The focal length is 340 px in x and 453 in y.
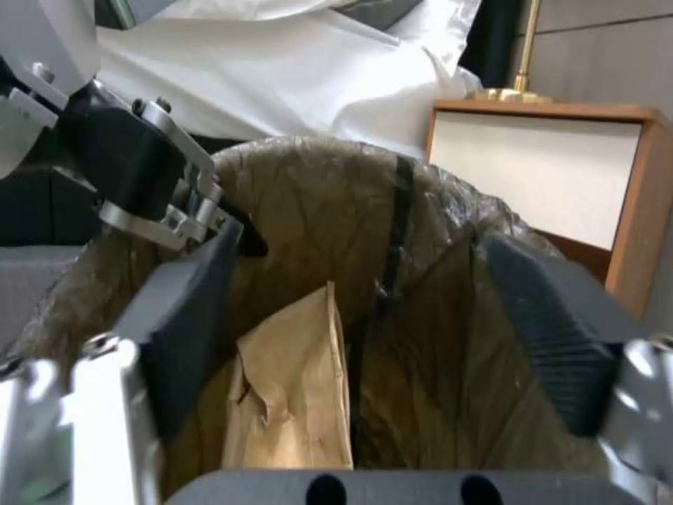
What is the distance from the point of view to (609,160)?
0.50m

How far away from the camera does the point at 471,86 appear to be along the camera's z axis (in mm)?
858

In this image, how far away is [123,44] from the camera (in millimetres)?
417

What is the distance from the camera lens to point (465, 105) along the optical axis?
67.4 cm

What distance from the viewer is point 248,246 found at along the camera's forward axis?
0.22 metres

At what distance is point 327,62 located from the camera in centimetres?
59.7

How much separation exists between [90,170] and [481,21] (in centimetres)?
108.3

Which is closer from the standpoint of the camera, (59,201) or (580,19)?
(59,201)

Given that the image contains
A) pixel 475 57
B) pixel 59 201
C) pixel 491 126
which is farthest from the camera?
pixel 475 57

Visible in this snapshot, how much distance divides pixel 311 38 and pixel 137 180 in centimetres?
51.5

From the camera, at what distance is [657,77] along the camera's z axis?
686mm

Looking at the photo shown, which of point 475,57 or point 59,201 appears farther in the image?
point 475,57

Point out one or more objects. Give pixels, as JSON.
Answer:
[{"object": "brown paper bag", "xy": [294, 399]}]

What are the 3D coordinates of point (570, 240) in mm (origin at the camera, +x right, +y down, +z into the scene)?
(385, -17, 553)

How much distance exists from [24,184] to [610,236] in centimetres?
83.6

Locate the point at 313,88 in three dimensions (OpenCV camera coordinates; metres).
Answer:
(-0.041, -0.213, 0.584)

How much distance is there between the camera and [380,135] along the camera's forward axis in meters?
0.69

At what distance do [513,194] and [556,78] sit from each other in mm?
400
